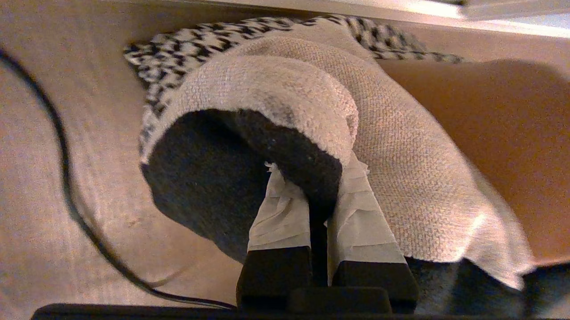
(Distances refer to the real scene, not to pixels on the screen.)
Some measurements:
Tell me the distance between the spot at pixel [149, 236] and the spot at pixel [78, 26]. 29.7 cm
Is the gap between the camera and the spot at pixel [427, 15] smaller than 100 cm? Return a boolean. true
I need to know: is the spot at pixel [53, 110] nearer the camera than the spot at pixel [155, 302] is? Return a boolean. true
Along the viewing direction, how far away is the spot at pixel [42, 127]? 34.4 cm
